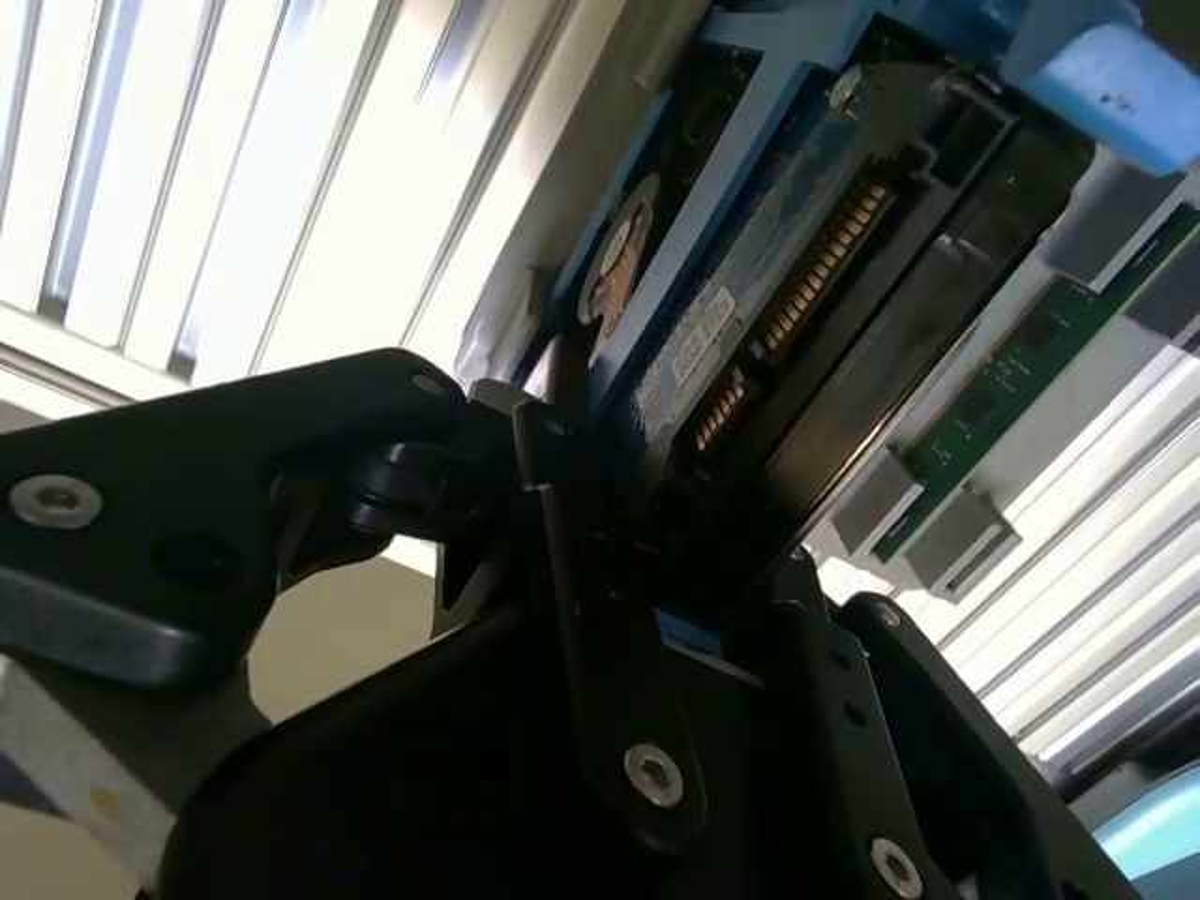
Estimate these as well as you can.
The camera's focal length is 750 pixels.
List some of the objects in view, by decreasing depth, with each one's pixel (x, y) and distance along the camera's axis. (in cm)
- light blue plastic object: [1159, 829], 32.7 cm
- green circuit board: [1067, 315], 21.7 cm
- light blue plastic object: [1090, 62], 7.5 cm

